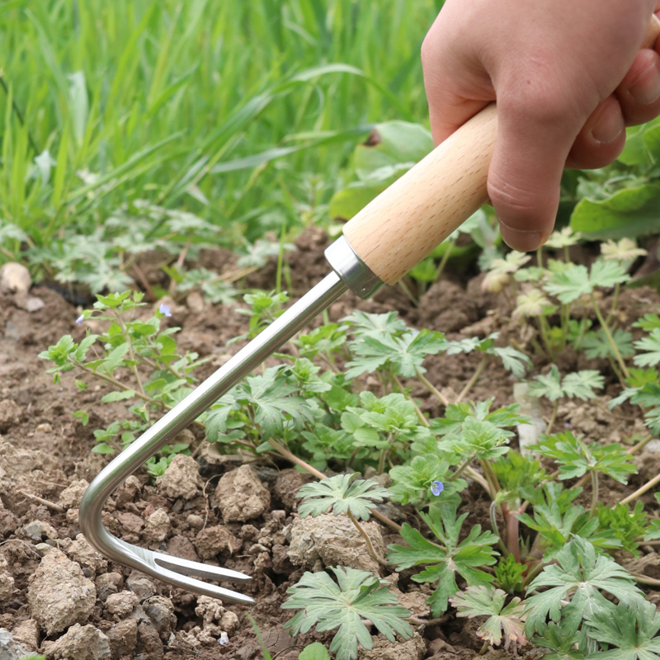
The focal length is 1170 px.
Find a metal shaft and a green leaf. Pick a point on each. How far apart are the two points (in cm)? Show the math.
Metal shaft: at (195, 408), depth ~ 41.7 cm
Green leaf: at (577, 586), depth ~ 40.9 cm
Difference in the image plane ~ 14.8 cm
Depth difference = 41.7 - 40.9 = 0.8 cm
Distance = sqrt(difference in the image plane**2 + depth difference**2) = sqrt(14.8**2 + 0.8**2) = 14.8 cm
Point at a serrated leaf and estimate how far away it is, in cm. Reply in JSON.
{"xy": [445, 554], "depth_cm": 43.6}
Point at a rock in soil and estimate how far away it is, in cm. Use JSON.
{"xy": [333, 543], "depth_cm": 44.4}
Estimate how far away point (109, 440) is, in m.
0.512
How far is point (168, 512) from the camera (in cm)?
48.3
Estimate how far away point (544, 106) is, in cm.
37.0
